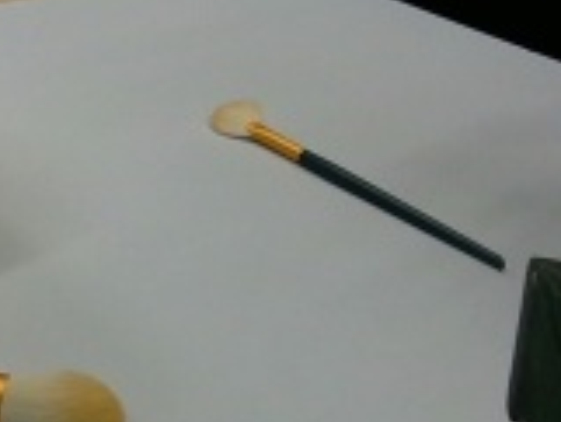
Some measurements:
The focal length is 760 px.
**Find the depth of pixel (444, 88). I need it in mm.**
502

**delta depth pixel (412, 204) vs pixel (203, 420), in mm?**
140

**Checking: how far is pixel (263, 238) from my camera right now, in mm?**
325

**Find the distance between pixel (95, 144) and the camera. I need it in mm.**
366

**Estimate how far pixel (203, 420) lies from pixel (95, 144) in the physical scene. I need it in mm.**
178

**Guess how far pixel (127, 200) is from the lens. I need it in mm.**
330

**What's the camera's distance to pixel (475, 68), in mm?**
543

